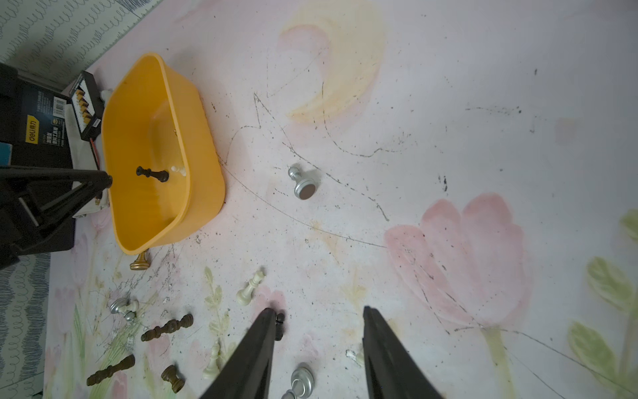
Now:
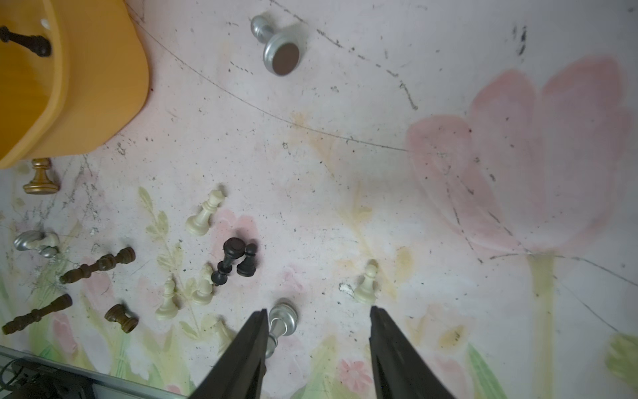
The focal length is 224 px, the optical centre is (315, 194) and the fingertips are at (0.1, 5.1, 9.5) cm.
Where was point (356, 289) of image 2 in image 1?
[358, 355]
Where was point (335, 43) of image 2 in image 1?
[337, 181]
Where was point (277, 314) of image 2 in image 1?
[297, 376]
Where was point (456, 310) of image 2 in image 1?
[437, 376]
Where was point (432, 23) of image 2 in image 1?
[392, 172]
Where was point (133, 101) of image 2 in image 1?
[213, 209]
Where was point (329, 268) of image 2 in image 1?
[337, 336]
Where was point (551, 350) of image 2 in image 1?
out of view
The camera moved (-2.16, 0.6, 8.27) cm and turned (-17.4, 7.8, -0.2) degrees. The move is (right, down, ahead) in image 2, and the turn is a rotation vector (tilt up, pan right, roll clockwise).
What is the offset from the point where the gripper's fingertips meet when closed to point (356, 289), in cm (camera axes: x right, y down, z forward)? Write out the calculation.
Same point in image 1: (358, 355)
Lens distortion: small
Without the rotation = (358, 355) rotated by (17.4, -7.8, 0.2) degrees = (323, 267)
Shift in x = 323 − 356 = -33 px
Pixels from centre = 323 − 315 = 8 px
Depth = (focal length × move right − pixels from centre × move ahead) / shift = (224 × (-2.16) − 8 × 8.27) / (-33) = (-483.84 − 66.16) / (-33) = -550 / (-33) = 16.7 cm
Right of the camera ≈ 3.1 cm
Down from the camera ≈ 6.6 cm
Offset = (right, down, depth) − fingertips = (3.1, 6.6, 16.7) − (0.1, 5.1, 9.5) = (3.0, 1.5, 7.2) cm
Between the fingers? no
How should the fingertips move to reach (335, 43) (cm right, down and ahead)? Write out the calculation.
Same point in image 1: (337, 181)
Lens distortion: small, but non-square pixels can throw off triangulation
Estimated depth ≈ 14.6 cm
Right of the camera ≈ 1.3 cm
Down from the camera ≈ -9.2 cm
Offset = (right, down, depth) − fingertips = (1.3, -9.2, 14.6) − (0.1, 5.1, 9.5) = (1.2, -14.3, 5.1) cm
Between the fingers? no
